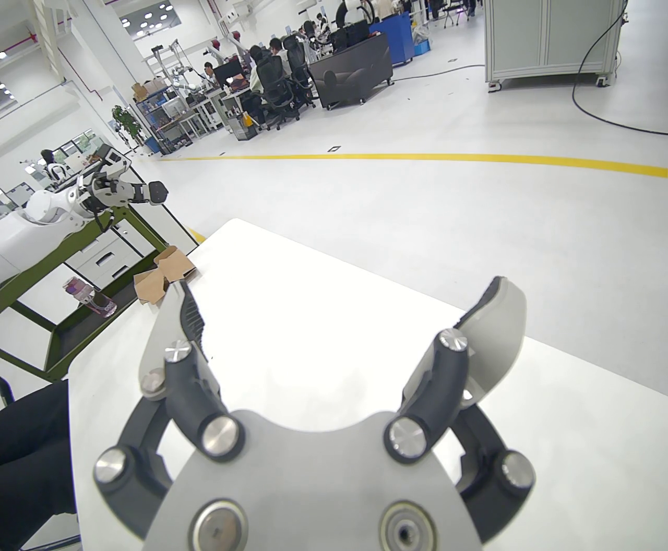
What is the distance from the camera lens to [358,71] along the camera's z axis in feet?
9.207

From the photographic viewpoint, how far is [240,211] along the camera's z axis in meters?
2.229

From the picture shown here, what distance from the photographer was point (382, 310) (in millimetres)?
379

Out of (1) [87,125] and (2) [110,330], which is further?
(1) [87,125]

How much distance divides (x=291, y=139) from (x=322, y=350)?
3228 millimetres

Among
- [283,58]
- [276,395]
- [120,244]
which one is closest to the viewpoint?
[276,395]

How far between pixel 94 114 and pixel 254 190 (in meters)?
3.738

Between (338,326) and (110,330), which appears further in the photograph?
(110,330)

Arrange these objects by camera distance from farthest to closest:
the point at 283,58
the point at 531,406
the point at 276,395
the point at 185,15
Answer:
the point at 185,15
the point at 283,58
the point at 276,395
the point at 531,406

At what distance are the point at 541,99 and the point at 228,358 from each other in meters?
2.873

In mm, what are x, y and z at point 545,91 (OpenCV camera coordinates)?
(1902, -1466, 1976)

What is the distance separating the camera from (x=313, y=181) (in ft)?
7.137

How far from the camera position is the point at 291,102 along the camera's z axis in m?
3.254

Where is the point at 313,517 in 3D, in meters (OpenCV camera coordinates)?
(-0.003, 0.052, 0.045)

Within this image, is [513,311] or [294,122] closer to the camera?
[513,311]

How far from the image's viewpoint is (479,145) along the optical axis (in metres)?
1.737

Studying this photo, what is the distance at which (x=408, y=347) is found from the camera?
32.6 cm

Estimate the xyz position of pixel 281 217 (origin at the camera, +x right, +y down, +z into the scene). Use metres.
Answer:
(-0.371, -0.332, 1.943)

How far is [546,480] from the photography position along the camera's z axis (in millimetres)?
193

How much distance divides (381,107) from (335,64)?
0.712 m

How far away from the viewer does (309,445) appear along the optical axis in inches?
2.25

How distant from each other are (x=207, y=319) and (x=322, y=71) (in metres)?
3.406

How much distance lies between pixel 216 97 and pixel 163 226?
9.642 ft
